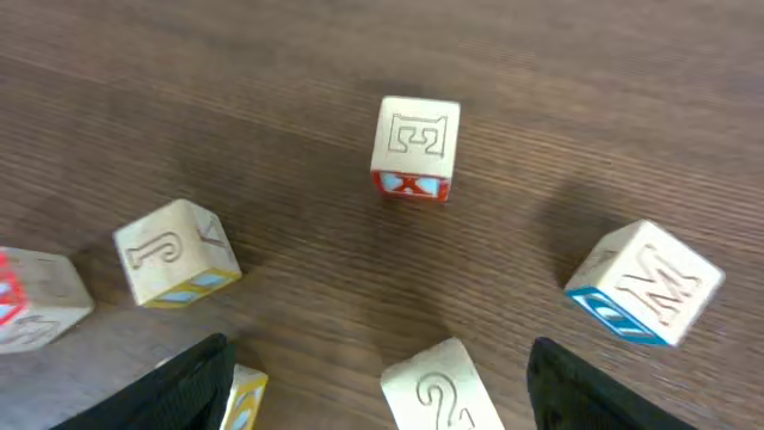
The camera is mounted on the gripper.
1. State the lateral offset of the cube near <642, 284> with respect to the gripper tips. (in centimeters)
8.8 cm to the right.
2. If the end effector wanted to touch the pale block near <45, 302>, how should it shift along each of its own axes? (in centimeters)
13.1 cm to the left / 2.3 cm down / 5.0 cm forward.
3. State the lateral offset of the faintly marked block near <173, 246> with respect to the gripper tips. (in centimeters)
7.6 cm to the left.
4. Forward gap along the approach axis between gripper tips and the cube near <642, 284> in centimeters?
3.6 cm.
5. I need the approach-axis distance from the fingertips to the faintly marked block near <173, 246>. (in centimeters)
5.3 cm.
